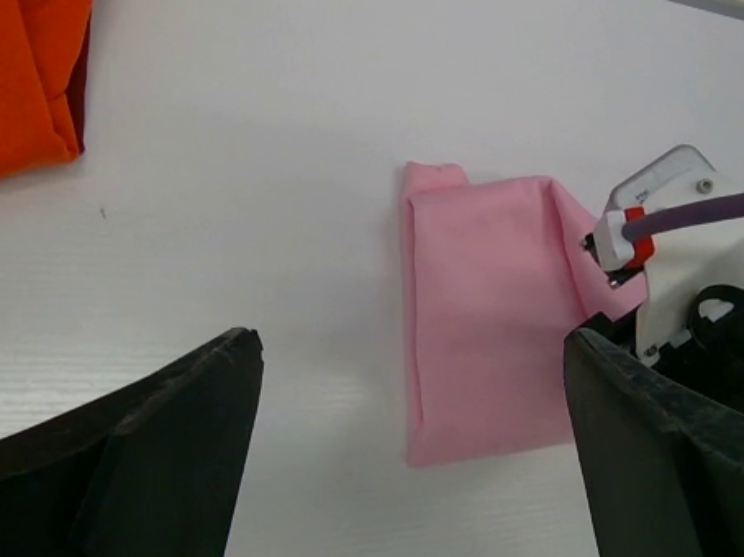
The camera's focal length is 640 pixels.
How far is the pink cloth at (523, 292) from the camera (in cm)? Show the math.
Real size ≈ 17.4 cm
Opposite edges: (521, 179), (527, 448)
Size in the image = √((527 − 521)² + (448 − 179)²) = 269 px
Depth = focal length × real size / size in the image = 640 × 17.4 / 269 = 41.4 cm
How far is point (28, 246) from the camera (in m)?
0.34
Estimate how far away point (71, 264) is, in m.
0.34
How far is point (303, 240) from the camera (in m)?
0.39
